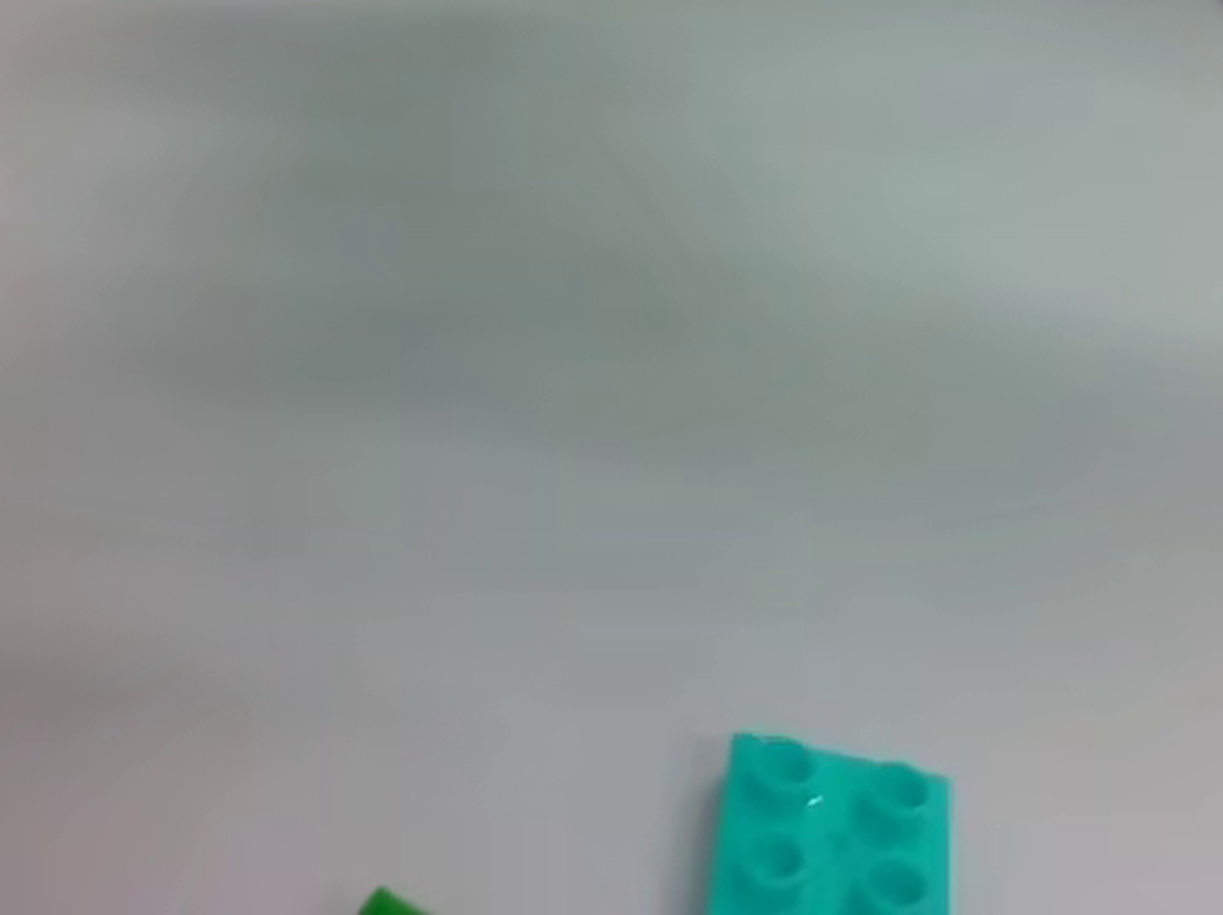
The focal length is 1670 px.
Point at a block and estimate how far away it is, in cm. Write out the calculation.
Pixel: (825, 833)
Opposite edges: (718, 824), (949, 824)
Apparent size = 949 − 718 = 231 px
Real size ≈ 3.2 cm
Distance from the camera = focal length × real size ÷ apparent size = 1670 × 3.2 ÷ 231 = 23.1 cm
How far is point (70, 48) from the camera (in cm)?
43.0
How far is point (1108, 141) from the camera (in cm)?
42.1
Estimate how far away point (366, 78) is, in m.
0.43
